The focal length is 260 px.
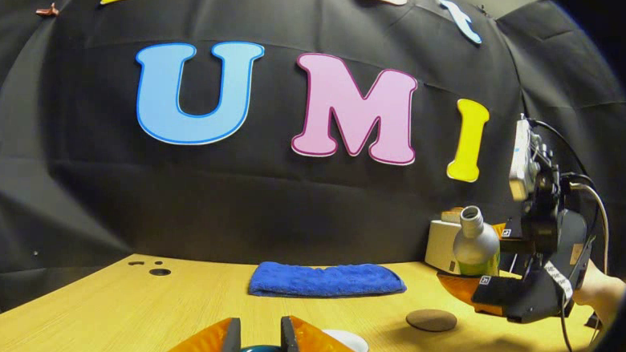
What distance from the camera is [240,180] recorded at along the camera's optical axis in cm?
62.3

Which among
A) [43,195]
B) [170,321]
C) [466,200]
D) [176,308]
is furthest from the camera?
[466,200]

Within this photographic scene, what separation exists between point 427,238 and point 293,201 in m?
0.481

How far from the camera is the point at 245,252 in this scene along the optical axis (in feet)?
2.128

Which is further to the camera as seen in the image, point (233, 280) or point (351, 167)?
point (351, 167)

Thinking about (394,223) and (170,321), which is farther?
(394,223)

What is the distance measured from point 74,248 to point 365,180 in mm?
876

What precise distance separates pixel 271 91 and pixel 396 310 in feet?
2.079

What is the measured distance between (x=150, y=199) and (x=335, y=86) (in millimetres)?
603

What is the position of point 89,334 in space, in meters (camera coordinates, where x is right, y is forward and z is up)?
(-0.275, 0.170, -0.227)

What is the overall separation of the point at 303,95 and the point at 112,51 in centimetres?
57.3

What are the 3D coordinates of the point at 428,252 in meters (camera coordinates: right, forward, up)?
(0.399, 0.772, -0.271)

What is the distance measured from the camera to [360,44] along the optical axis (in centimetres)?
70.5

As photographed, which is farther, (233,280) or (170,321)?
(233,280)

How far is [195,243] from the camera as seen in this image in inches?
24.16

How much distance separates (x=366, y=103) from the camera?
697 millimetres

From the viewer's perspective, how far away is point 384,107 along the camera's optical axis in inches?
28.03

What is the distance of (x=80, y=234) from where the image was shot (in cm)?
48.4

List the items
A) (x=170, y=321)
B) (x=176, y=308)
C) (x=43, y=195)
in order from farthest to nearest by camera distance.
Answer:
(x=43, y=195) → (x=176, y=308) → (x=170, y=321)

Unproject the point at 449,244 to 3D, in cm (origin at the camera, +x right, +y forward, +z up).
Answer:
(42.7, 68.0, -21.6)

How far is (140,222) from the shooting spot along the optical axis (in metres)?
0.564

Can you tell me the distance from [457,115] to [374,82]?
0.352 m

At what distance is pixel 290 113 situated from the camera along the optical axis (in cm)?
64.7
